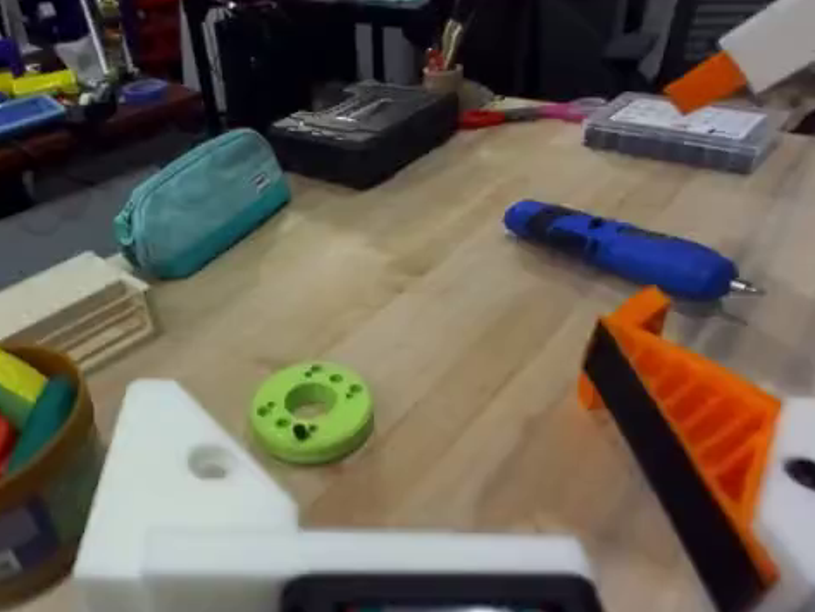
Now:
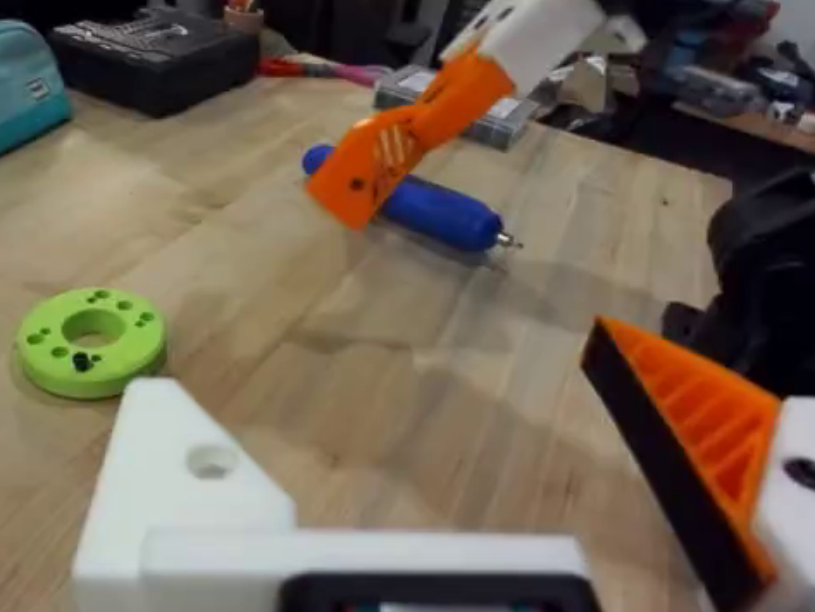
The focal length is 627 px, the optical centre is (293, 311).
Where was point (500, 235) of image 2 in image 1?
[734, 282]
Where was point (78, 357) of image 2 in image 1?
[297, 428]
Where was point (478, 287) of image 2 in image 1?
[709, 340]
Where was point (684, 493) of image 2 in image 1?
on the gripper
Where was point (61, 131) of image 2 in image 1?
[281, 214]
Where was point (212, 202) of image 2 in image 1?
[416, 269]
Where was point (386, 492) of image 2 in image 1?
[595, 569]
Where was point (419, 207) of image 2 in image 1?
[633, 258]
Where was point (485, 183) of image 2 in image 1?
[719, 217]
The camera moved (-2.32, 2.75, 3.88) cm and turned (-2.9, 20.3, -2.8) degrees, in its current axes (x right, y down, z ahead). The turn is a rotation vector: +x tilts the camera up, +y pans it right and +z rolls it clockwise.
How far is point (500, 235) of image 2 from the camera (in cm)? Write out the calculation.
Same point in image 1: (734, 282)
Lens distortion: small
With the camera's turn undone = (734, 282) rotated by (2.9, -20.3, 2.8) degrees = (461, 270)
Shift in x = 461 − 500 = -39 px
Pixels from centre = 461 − 293 = 168 px
Depth = (focal length × move right − pixels from centre × move ahead) ÷ shift = (627 × (-2.32) − 168 × 3.88) ÷ (-39) = (-1454.64 − 651.84) ÷ (-39) = -2106.48 ÷ (-39) = 54.0 cm
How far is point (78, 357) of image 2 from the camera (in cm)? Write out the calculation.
Same point in image 1: (297, 428)
Lens distortion: small
With the camera's turn undone = (297, 428) rotated by (2.9, -20.3, 2.8) degrees = (61, 396)
Shift in y = 396 − 357 = 39 px
Pixels from centre = 396 − 311 = 85 px
Depth = (focal length × move down − pixels from centre × move ahead) ÷ shift = (627 × 2.75 − 85 × 3.88) ÷ 39 = (1724.25 − 329.8) ÷ 39 = 1394.45 ÷ 39 = 35.8 cm
